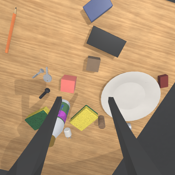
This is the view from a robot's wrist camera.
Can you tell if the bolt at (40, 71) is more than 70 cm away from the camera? no
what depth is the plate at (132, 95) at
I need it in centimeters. 37.1
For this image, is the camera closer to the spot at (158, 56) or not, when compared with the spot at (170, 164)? yes
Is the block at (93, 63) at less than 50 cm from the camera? yes
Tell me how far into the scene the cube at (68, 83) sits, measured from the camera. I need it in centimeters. 32.4
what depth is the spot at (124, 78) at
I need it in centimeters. 33.9
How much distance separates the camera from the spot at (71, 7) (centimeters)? 27.3
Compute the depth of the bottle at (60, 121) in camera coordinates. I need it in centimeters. 30.8
